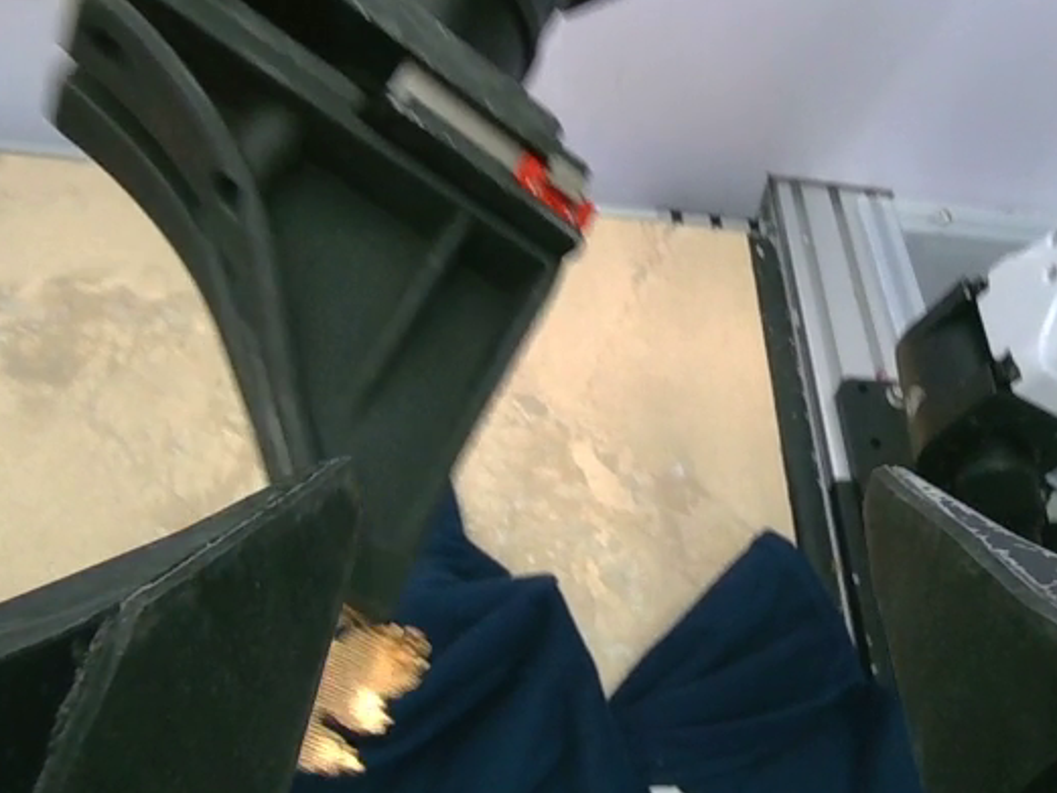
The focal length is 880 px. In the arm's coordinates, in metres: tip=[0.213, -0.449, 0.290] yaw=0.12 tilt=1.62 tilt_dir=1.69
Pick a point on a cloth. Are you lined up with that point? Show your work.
Cloth: pixel (747, 729)
Going straight down, the gripper lands: below the picture
Gap right in the picture ≈ 0.082 m
Gap up in the picture ≈ 0.058 m
Picture right, in the arm's axes = (cos(yaw), sin(yaw)) = (cos(0.12), sin(0.12)) = (0.993, 0.120)
Picture up, in the arm's axes = (-sin(yaw), cos(yaw)) = (-0.120, 0.993)
Move = gap right × picture right + gap up × picture up = 0.082 × (0.993, 0.120) + 0.058 × (-0.120, 0.993) = (0.074, 0.067) m
Target = tip + move = (0.213, -0.449) + (0.074, 0.067) = (0.287, -0.382) m
Distance to move = √(0.074² + 0.067²) = 0.100 m
Lined up (within 0.02 m)? 0.100 ≥ 0.02, so no
